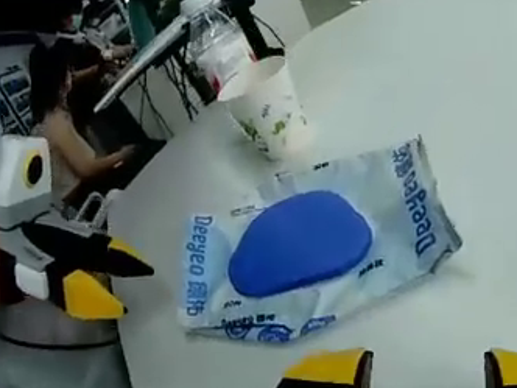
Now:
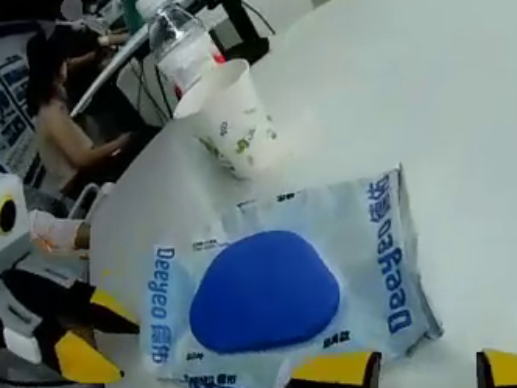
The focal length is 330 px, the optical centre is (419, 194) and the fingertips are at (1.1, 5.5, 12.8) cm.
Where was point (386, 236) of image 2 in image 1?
[412, 183]
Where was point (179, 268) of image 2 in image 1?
[217, 232]
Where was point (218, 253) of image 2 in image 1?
[257, 215]
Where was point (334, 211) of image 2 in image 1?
[364, 173]
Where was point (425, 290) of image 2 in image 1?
[448, 215]
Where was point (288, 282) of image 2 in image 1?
[326, 229]
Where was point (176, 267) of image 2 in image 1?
[214, 231]
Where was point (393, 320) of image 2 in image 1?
[420, 243]
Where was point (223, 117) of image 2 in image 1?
[265, 101]
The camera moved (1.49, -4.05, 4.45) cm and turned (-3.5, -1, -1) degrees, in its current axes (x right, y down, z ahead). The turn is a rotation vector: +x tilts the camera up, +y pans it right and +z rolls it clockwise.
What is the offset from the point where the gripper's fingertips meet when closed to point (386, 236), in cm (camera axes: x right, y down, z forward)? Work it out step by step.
Match in image 1: (412, 183)
Lens distortion: small
Without the rotation = (412, 183) rotated by (3.5, 1, 1) degrees = (418, 163)
Shift in y = 163 - 236 = -73 px
Pixels from centre = 163 - 194 = -31 px
Depth = (focal length * move down - pixels from centre * move ahead) / shift = (330 * (-4.05) - (-31) * 4.45) / (-73) = (-1336.5 - (-137.95)) / (-73) = -1198.55 / (-73) = 16.4 cm
Right of the camera = (x - centre x) * depth / focal length = (386 - 419) * 16.4 / 330 = -1.6 cm
Down from the camera = (y - centre y) * depth / focal length = (236 - 194) * 16.4 / 330 = 2.1 cm
Offset = (right, down, depth) - fingertips = (-1.6, 2.1, 16.4) - (1.1, 5.5, 12.8) = (-2.7, -3.4, 3.6) cm
Between the fingers? no
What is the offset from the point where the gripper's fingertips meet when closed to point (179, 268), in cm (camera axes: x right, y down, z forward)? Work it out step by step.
Match in image 1: (217, 232)
Lens distortion: too large to triangulate
Depth: about 19.0 cm
Right of the camera: about -17.5 cm
Down from the camera: about 5.4 cm
Offset = (right, down, depth) - fingertips = (-17.5, 5.4, 19.0) - (1.1, 5.5, 12.8) = (-18.6, -0.1, 6.2) cm
Between the fingers? no
